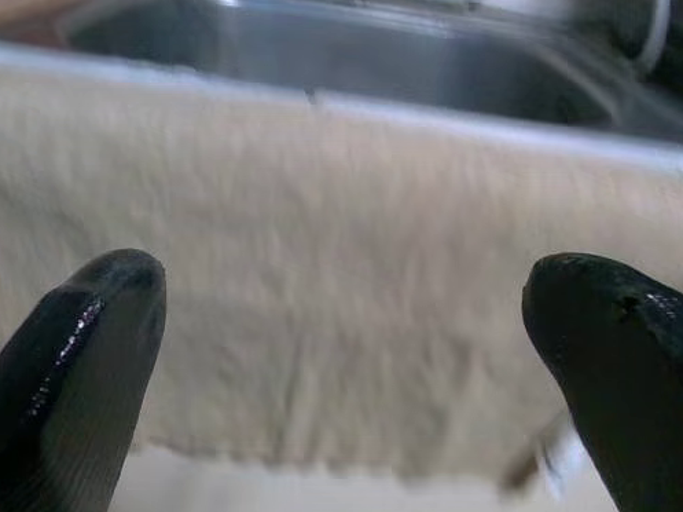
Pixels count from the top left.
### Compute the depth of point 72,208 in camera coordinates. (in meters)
From the lens, point 72,208 is about 0.291 meters away.

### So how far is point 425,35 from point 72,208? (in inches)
The segment joining point 425,35 and point 72,208 has a length of 20.9 inches.

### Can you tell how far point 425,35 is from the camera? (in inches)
The distance between the lens and point 425,35 is 27.0 inches.

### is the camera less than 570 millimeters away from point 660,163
Yes

